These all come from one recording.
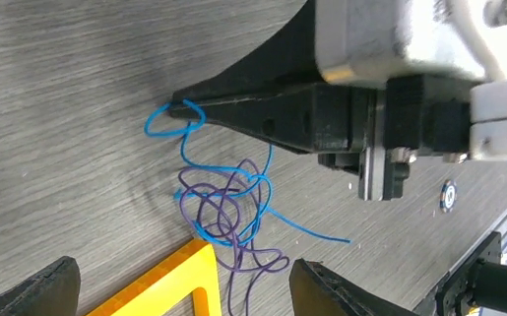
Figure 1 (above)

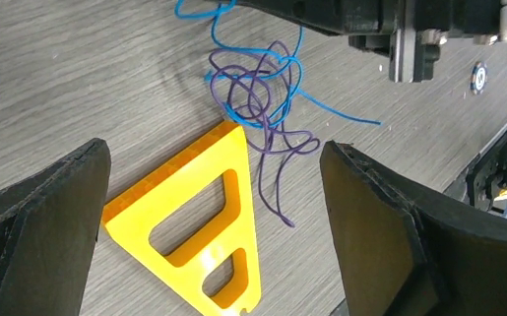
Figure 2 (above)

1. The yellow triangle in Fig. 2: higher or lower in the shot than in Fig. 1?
higher
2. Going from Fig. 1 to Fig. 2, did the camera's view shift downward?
yes
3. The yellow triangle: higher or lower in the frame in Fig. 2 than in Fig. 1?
higher
